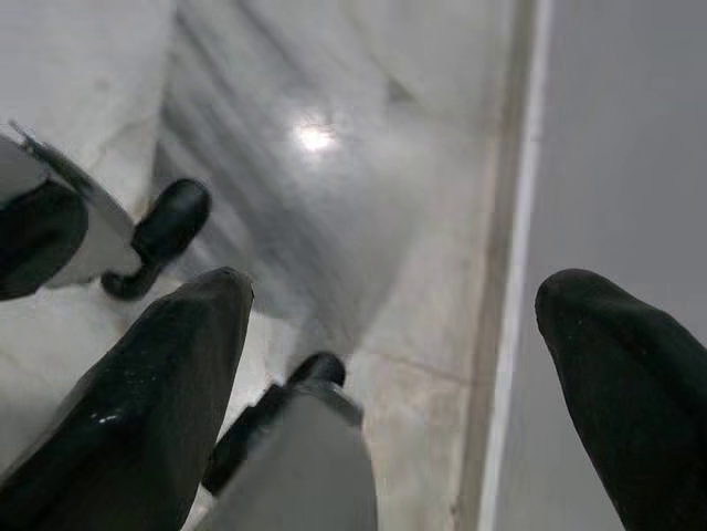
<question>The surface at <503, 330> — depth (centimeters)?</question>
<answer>54.7 cm.</answer>
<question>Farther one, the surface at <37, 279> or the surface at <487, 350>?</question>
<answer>The surface at <487, 350>.</answer>
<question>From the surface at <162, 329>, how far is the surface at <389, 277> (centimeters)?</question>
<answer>56.9 cm.</answer>
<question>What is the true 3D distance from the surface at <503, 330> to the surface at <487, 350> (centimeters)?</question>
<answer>3.9 cm.</answer>
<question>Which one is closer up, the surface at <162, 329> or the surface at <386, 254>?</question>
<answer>The surface at <162, 329>.</answer>
